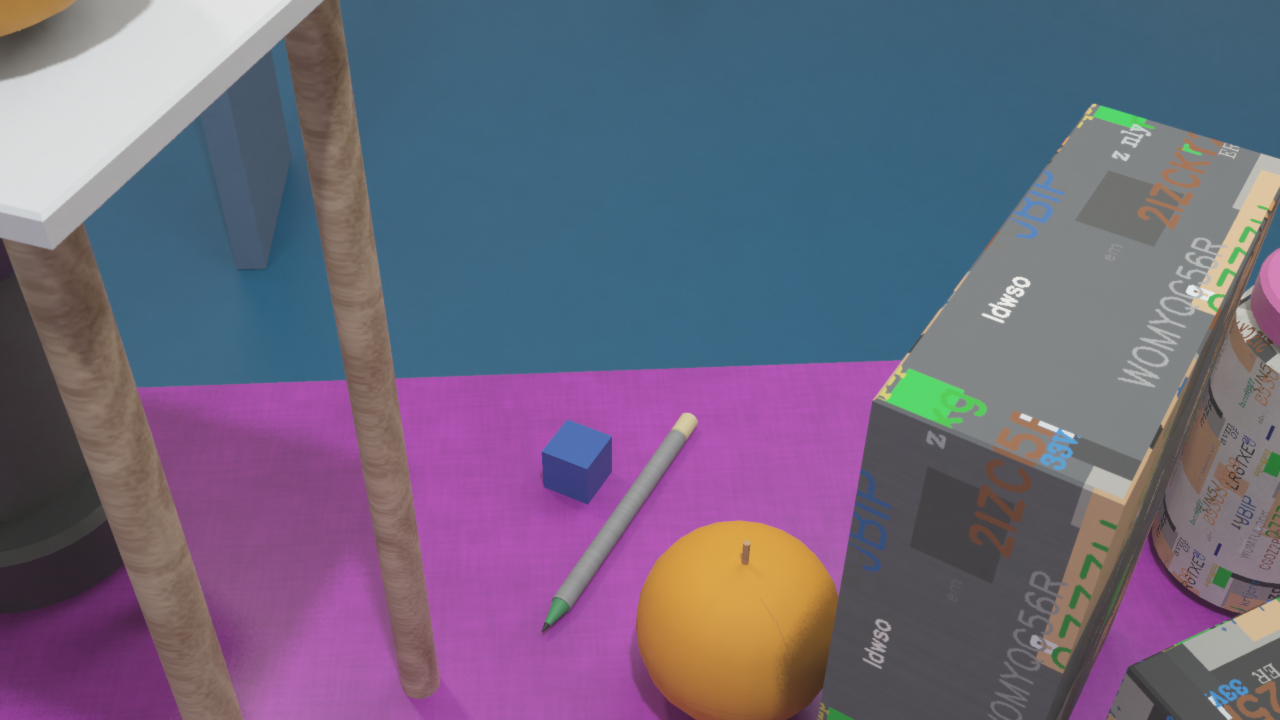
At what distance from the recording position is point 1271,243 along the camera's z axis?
1809 millimetres

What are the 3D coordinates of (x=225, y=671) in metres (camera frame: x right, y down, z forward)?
(-0.106, 0.079, 0.347)

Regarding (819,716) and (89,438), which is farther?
(819,716)

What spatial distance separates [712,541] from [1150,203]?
0.618ft

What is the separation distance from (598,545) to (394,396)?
166 mm

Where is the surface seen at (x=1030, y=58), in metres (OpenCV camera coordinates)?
(0.620, -0.479, 2.168)

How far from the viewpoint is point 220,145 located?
1.616 metres

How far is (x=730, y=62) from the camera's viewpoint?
2148 mm

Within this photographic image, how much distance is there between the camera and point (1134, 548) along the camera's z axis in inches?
17.02

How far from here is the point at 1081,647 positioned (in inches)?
14.49

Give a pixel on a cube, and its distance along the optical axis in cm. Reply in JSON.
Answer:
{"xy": [577, 461], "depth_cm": 56.8}

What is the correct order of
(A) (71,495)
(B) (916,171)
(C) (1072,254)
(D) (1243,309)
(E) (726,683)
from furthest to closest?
(B) (916,171)
(A) (71,495)
(D) (1243,309)
(E) (726,683)
(C) (1072,254)

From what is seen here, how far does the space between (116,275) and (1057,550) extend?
1.620 m

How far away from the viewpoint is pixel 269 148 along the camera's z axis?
1787 millimetres

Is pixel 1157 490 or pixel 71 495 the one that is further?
pixel 71 495

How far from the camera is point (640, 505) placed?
0.573 meters

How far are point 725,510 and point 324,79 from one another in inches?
11.84

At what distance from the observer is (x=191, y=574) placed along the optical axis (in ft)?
1.050
